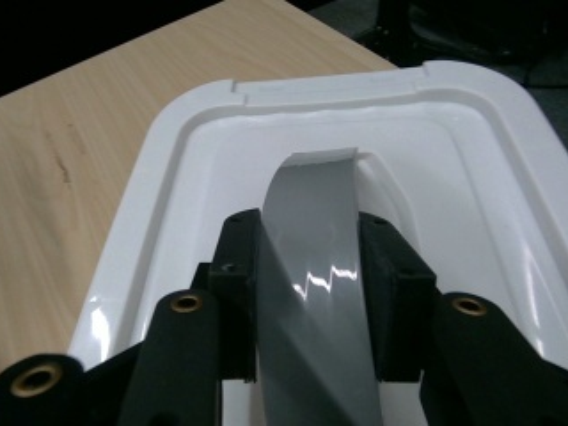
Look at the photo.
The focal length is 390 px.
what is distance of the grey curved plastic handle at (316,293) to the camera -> Roughly 0.084 m.
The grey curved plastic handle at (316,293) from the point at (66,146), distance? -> They're about 0.387 m apart.
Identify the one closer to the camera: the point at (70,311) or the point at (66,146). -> The point at (70,311) is nearer the lens.
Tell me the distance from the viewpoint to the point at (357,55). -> Approximately 0.425 m.
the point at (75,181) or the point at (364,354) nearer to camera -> Closer: the point at (364,354)
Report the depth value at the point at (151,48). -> The point at (151,48) sits about 0.480 m away.
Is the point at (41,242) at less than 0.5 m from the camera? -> yes
